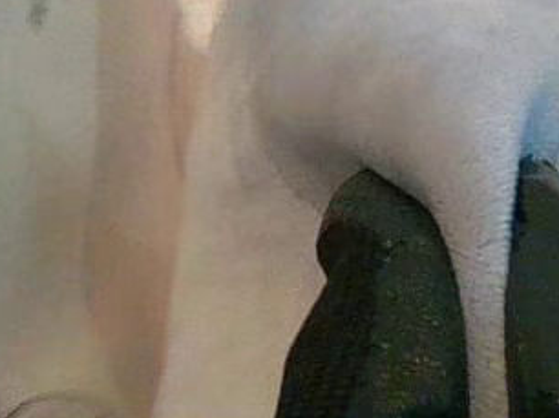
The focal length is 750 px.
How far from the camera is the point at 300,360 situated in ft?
0.221

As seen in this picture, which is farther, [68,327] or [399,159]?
[68,327]

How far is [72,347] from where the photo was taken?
0.901 ft

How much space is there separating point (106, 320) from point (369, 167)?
9.33 inches

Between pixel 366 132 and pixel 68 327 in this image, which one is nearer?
pixel 366 132

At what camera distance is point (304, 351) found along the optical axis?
0.068 m

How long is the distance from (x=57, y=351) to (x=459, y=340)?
0.221 meters

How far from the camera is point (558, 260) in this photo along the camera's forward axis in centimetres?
6.7

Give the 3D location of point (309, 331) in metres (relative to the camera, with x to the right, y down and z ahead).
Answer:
(0.003, 0.011, 0.069)

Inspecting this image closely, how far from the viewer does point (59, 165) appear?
0.341 metres

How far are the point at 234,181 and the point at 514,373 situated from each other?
0.328 ft

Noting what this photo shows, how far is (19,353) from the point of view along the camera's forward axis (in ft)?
0.813

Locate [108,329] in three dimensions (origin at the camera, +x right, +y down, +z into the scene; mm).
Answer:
(-64, 45, 302)

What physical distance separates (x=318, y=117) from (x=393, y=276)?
0.039m

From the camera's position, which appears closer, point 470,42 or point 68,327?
point 470,42

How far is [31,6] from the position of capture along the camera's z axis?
41.0 cm

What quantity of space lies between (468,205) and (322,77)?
40 millimetres

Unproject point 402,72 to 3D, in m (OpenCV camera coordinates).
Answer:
(0.014, -0.016, 0.086)

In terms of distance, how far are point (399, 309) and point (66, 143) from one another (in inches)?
12.29

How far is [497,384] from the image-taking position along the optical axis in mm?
66

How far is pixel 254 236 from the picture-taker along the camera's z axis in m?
0.142
